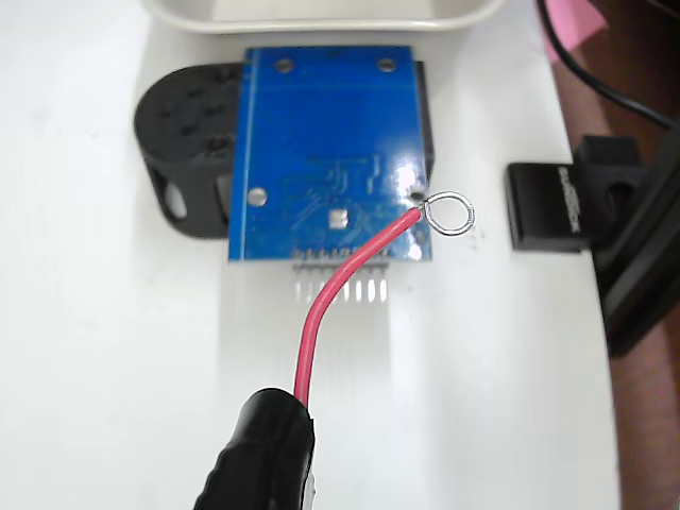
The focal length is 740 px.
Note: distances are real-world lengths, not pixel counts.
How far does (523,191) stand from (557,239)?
0.034 meters

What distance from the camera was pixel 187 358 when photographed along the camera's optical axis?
0.371 m

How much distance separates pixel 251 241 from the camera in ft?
1.022

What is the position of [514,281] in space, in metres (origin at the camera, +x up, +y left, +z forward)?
(-0.013, -0.085, 0.395)

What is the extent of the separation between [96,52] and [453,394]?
0.338 m

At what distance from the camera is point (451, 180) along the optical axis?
425mm

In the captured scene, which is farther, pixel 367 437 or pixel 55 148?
pixel 55 148

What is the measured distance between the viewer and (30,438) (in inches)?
13.63

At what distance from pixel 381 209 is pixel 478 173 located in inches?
4.93

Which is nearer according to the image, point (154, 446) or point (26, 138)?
point (154, 446)

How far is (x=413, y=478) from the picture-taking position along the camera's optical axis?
34.4cm

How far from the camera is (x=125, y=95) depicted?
1.487 feet

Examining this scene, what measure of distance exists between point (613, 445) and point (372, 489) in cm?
12.8

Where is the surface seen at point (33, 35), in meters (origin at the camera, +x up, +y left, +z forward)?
(0.172, 0.252, 0.485)

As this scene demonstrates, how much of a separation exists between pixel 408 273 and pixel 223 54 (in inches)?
7.91

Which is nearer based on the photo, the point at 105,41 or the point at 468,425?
the point at 468,425

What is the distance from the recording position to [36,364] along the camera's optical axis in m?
0.366

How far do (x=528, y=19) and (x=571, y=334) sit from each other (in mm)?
242

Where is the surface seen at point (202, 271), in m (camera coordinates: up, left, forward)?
(-0.007, 0.086, 0.395)

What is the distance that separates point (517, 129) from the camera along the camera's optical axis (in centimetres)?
44.4

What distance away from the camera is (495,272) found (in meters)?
0.397
